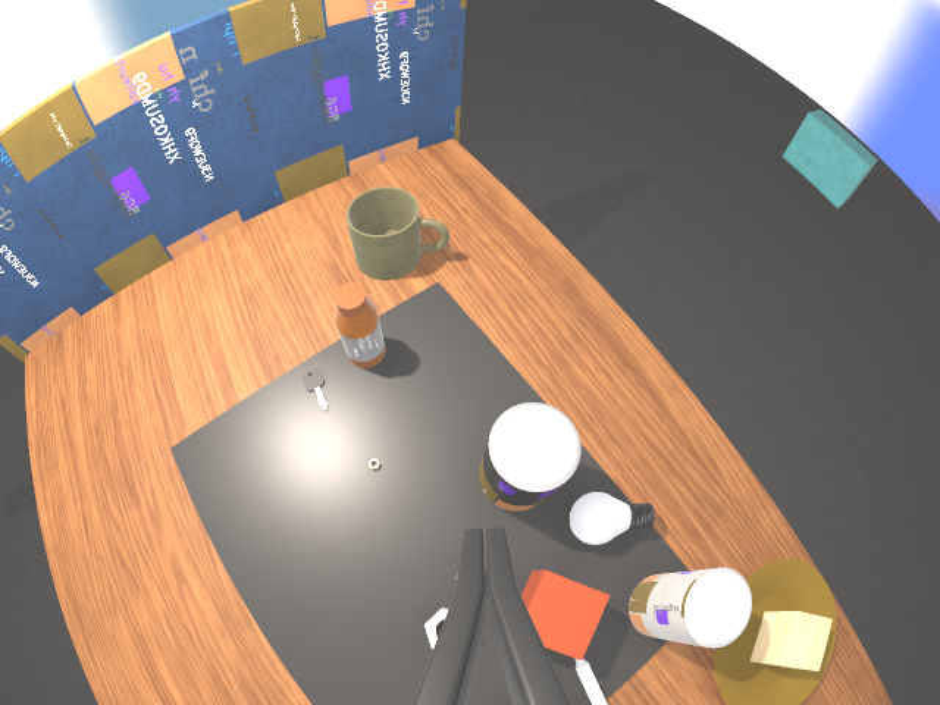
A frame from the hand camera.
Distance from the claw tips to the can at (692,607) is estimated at 0.245 metres.
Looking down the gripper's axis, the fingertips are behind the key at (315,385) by 0.321 metres.
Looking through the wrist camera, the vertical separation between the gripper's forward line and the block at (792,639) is 0.264 metres down.
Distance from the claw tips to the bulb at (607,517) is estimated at 0.277 metres.
